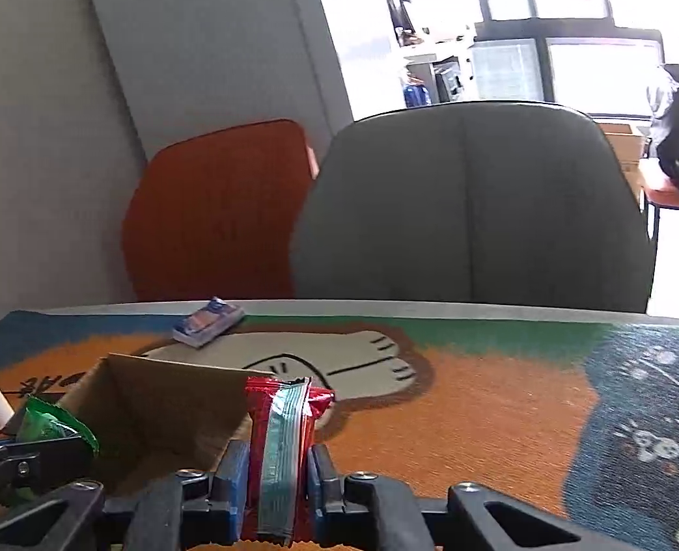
Can you tell how far point 548,50 is from the camera? I'd estimate 2.527 metres.
point 454,425 further from lens than point 645,323 No
What's the depth of point 502,5 in this frame? The depth is 2.494 metres.
which one is more distant point 613,532 or point 187,121 That would be point 187,121.
What's the camera depth reading for point 592,370? Around 0.358 metres.
Roughly how far is point 613,532 from point 548,50 in the actual scene? Looks like 2.975 metres.
